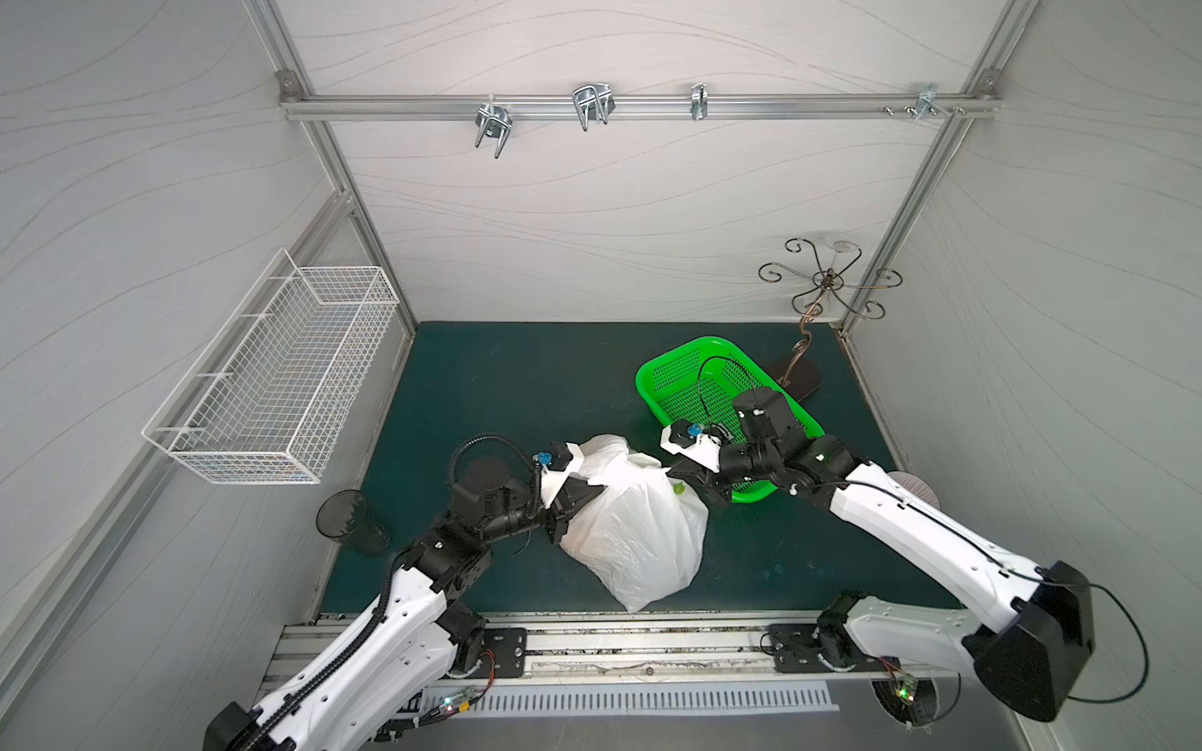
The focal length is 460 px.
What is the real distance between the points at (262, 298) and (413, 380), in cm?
43.9
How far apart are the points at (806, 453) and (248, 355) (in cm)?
78.6
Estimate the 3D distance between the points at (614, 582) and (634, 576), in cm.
4.8
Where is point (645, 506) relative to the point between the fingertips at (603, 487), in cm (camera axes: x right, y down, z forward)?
6.4, 2.3, -2.2
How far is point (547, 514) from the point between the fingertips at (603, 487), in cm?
10.5
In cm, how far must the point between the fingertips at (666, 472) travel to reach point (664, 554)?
12.6
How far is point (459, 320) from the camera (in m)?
1.25
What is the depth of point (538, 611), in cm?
81.0
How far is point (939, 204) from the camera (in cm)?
93.7
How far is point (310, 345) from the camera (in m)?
0.76
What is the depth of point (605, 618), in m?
0.81
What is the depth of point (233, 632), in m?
0.67
